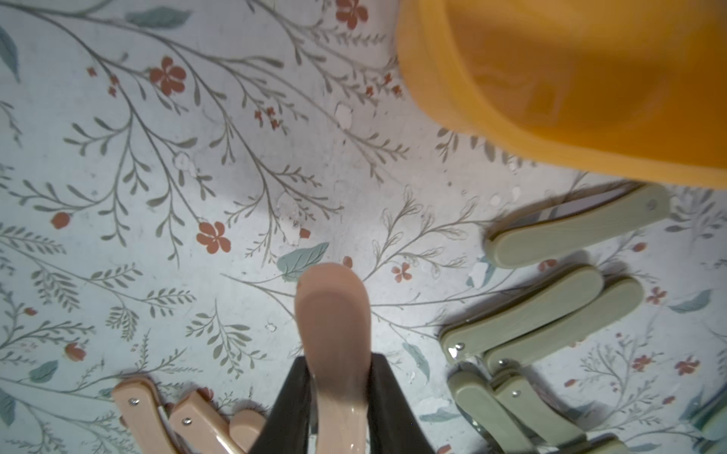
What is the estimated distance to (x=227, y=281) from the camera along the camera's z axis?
0.492 feet

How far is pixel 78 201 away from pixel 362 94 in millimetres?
159

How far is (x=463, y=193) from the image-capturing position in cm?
13.8

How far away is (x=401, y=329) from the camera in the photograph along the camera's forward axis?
160mm

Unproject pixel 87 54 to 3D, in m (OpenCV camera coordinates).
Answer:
(-0.120, -0.075, 0.118)

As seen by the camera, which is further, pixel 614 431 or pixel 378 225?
pixel 614 431

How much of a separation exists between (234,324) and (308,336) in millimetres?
91

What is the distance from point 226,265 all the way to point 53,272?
3.94 inches

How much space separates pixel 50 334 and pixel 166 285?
0.083m

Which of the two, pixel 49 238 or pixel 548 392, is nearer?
pixel 49 238

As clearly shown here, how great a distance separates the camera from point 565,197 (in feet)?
0.461

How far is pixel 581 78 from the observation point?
12.3cm

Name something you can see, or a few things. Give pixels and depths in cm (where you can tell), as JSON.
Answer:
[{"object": "peach knife", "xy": [332, 310]}, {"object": "yellow box", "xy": [550, 98], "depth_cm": 12.5}]

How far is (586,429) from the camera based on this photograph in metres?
0.184

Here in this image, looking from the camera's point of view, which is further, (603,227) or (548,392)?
(548,392)

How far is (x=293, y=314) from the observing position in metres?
0.156

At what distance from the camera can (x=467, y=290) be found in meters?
0.154

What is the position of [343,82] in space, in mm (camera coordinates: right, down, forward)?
(-1, -65, 124)
